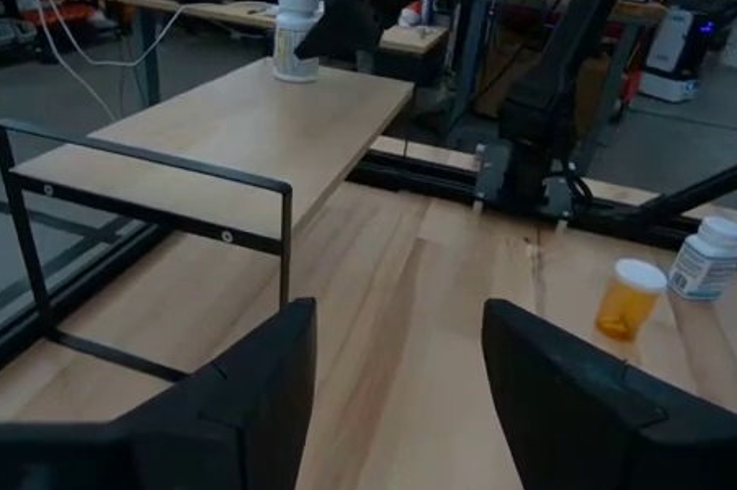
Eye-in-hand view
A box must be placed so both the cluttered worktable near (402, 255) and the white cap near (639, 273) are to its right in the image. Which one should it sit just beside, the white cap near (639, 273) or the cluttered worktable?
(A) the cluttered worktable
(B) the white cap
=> A
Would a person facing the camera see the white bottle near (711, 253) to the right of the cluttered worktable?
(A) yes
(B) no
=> B
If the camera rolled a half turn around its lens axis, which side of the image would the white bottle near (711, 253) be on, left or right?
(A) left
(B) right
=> A
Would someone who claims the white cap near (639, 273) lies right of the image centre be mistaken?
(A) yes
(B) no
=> B
